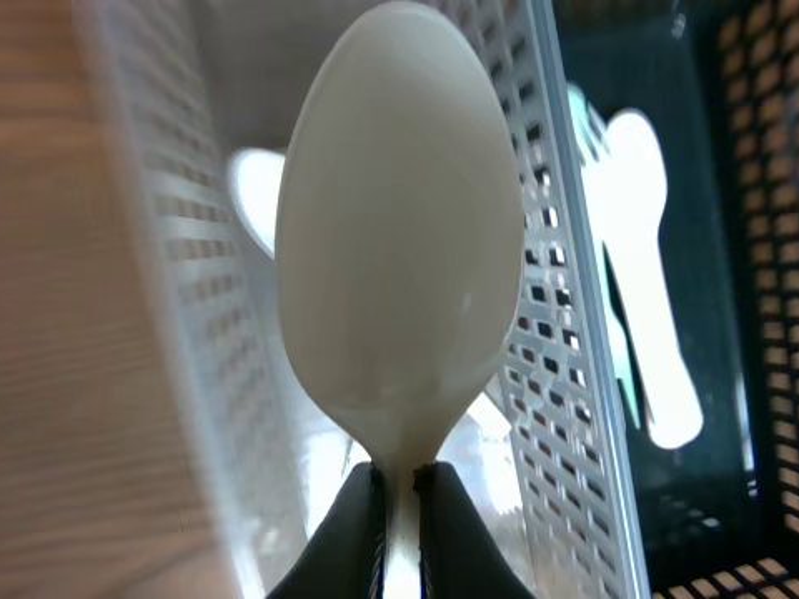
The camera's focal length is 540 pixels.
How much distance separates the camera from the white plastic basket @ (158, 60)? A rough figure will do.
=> The z-distance from the camera to the white plastic basket @ (158, 60) is 22 centimeters.
